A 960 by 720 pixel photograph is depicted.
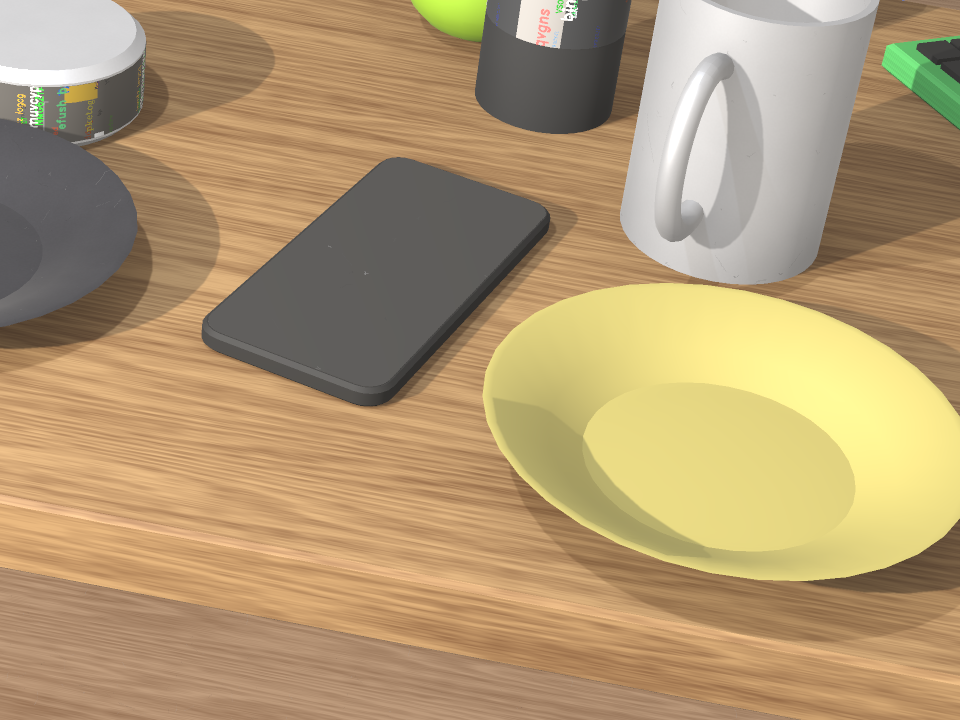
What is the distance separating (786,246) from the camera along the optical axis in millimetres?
863

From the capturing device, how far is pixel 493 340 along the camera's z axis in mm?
814

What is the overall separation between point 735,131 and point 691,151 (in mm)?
20

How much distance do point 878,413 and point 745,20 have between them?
0.149m

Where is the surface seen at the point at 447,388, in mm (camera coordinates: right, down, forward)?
(-11, 10, 785)

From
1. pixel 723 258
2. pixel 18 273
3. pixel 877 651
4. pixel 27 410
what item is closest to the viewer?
pixel 877 651

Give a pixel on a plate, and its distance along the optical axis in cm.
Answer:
(726, 431), 77.8 cm

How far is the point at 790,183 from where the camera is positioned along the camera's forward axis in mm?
845

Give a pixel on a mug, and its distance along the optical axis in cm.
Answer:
[743,133], 83.0 cm

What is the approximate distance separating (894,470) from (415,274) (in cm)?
19.1

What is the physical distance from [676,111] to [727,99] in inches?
1.26

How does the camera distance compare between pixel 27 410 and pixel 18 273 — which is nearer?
pixel 27 410

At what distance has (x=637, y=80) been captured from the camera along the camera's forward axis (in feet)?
3.278

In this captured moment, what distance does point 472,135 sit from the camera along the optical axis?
3.079 ft

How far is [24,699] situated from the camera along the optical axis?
6.468ft

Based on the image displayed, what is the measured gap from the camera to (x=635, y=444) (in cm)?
76.5

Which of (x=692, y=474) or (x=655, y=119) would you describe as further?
(x=655, y=119)

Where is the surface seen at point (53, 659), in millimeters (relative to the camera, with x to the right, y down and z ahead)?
(-383, 269, 2017)

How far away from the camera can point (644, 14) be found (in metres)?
1.056
